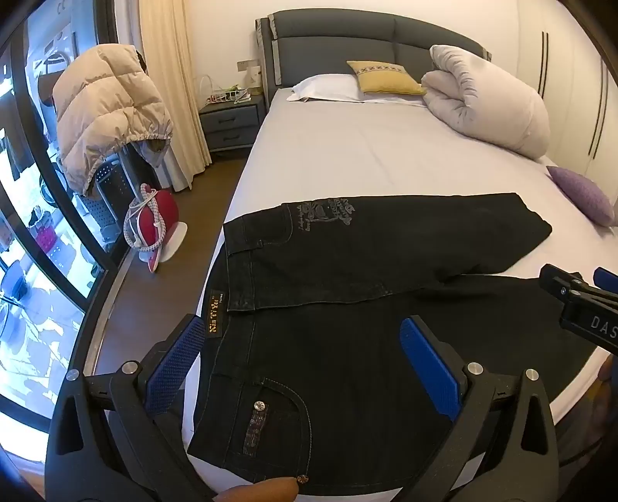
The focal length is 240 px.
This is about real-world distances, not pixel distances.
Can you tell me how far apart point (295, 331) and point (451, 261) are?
24.0cm

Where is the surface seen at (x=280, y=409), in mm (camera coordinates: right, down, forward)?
(-23, 154, 197)

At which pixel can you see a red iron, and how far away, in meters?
(158, 224), 1.043 meters

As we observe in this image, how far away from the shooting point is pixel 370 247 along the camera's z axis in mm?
346

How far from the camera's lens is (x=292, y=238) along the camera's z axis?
1.190 ft

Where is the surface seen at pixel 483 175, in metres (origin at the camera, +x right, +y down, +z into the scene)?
(0.540, -0.229, 0.548)

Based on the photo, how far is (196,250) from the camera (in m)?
1.238

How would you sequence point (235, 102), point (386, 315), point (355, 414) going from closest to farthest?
point (355, 414) < point (386, 315) < point (235, 102)

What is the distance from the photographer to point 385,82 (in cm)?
111.1

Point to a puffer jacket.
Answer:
[104,112]

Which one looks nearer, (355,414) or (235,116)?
(355,414)

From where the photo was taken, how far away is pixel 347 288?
29.5 centimetres

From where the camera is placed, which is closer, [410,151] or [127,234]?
[410,151]

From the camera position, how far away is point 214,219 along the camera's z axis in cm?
139.4

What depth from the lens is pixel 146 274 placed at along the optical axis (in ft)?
3.785

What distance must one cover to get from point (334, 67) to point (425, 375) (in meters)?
1.963

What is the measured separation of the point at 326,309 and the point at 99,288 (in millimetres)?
1420

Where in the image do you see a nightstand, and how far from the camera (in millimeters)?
[232, 120], 1549 millimeters

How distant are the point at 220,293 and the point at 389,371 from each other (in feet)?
0.737

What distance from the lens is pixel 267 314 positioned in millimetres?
274
